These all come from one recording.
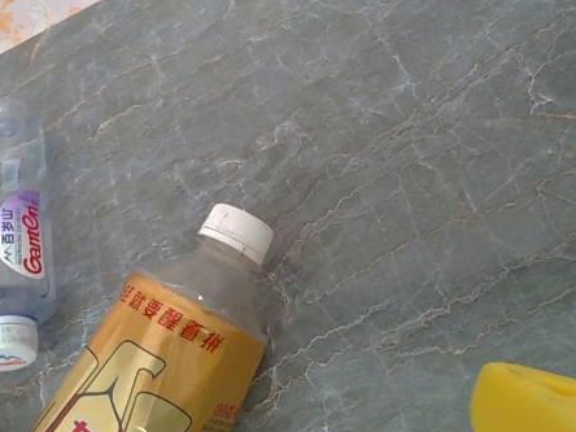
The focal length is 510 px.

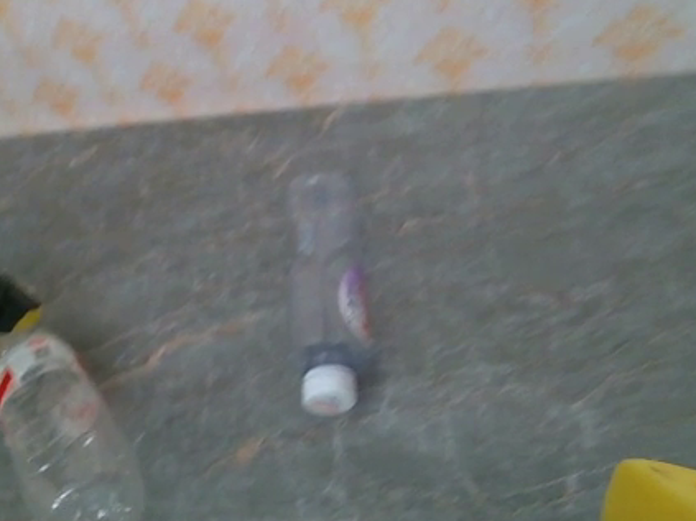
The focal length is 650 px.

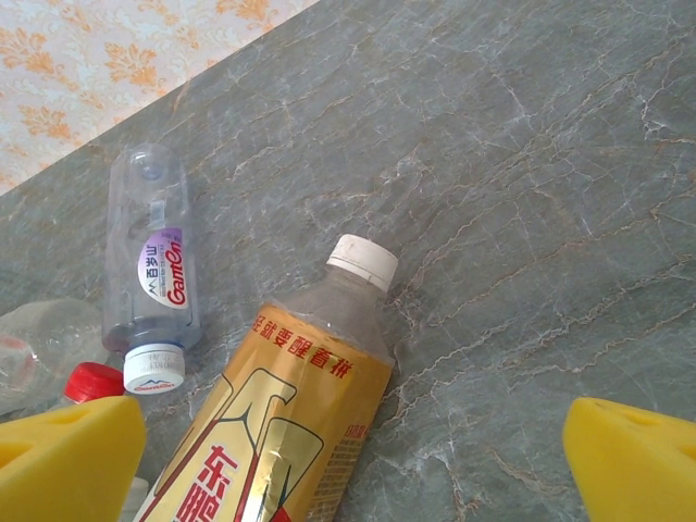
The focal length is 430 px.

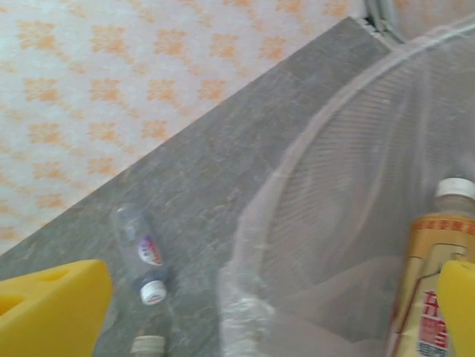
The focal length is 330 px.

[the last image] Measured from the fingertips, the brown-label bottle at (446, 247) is 17 cm away.
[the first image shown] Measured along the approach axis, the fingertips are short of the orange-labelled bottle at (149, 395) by 6 cm.
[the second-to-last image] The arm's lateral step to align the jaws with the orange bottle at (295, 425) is 2 cm to the left.
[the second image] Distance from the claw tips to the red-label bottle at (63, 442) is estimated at 38 cm.
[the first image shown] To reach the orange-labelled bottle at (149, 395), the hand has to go left.
